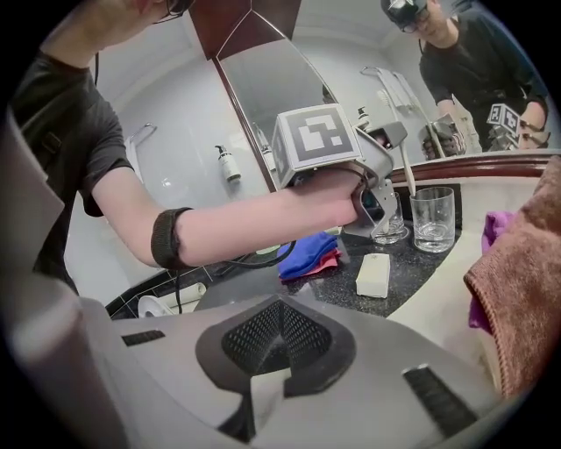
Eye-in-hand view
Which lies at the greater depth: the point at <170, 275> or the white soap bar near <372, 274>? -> The point at <170, 275>.
